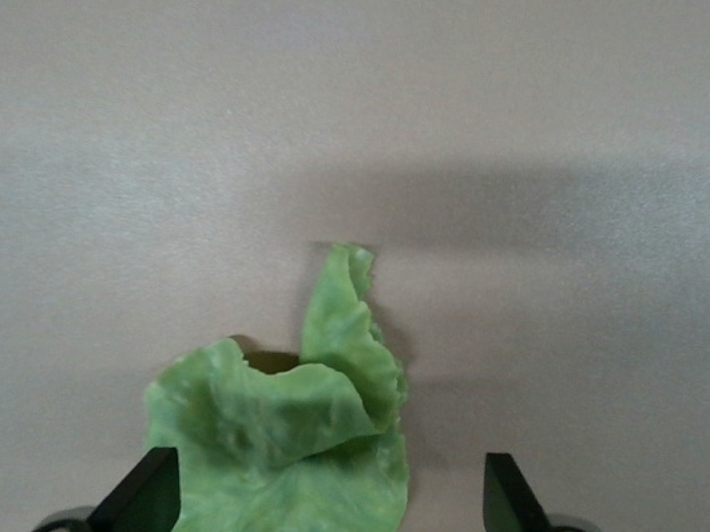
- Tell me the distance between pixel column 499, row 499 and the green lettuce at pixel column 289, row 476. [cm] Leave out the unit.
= 9.2
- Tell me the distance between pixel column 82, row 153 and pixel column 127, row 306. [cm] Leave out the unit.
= 5.7
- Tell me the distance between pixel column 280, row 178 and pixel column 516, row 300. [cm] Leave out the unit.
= 9.8
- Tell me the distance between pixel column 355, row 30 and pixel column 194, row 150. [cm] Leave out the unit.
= 7.0
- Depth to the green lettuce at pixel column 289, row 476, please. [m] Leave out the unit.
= 0.195
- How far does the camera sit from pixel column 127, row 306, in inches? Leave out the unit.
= 7.6
